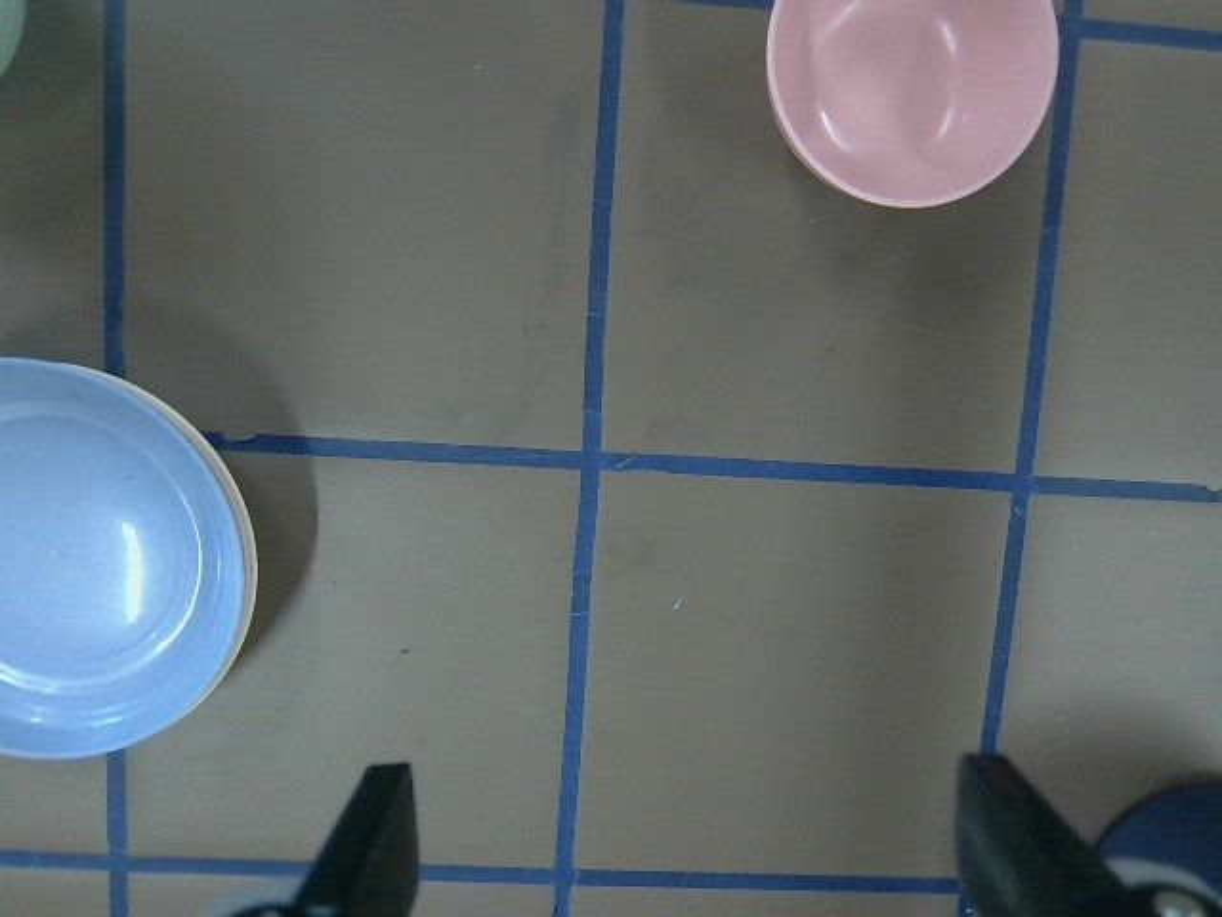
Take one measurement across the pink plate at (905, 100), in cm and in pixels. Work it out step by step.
Physical span: about 12.8 cm
Edges: (772, 104), (1047, 104)
Span in the image = 1047 - 772 = 275 px
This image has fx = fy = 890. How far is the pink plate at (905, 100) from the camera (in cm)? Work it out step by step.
Distance = focal length * physical span / span in the image = 890 * 12.8 / 275 = 41.4 cm
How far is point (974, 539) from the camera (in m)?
0.484
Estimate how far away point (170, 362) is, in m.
0.449
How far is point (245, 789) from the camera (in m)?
0.478
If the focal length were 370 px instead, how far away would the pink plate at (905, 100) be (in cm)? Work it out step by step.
Distance = focal length * physical span / span in the image = 370 * 12.8 / 275 = 17.2 cm
